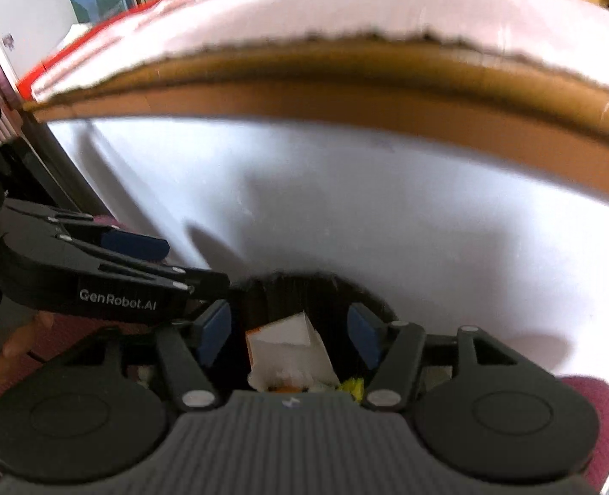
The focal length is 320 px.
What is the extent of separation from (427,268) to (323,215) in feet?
0.385

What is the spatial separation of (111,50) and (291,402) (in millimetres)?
473

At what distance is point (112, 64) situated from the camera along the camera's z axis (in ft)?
0.778

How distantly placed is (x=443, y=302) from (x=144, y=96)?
381 mm

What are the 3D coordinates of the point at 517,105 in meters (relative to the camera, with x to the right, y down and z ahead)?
(0.101, -0.064, 0.113)

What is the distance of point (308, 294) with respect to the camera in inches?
14.35

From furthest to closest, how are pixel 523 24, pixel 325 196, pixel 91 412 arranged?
1. pixel 325 196
2. pixel 523 24
3. pixel 91 412

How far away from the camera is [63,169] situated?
2.074 feet

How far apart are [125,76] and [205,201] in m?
0.219

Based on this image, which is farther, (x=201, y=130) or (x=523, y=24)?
(x=201, y=130)

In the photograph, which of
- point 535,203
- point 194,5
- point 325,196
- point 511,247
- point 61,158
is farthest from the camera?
point 61,158

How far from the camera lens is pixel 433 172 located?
0.210 m

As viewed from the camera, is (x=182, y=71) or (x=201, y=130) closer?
(x=182, y=71)

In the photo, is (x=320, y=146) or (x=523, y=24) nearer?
(x=523, y=24)

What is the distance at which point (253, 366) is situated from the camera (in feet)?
1.128

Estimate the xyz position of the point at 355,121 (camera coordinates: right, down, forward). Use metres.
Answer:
(0.032, -0.077, 0.183)

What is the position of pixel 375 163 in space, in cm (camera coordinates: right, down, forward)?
(5.4, -6.3, 23.2)

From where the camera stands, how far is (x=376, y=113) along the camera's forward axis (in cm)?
16.9

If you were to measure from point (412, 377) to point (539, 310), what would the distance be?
0.944 feet

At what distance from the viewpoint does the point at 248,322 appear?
368 mm

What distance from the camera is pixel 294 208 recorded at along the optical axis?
328 millimetres

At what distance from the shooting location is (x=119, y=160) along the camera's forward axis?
0.467 m

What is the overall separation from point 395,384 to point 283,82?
0.580ft
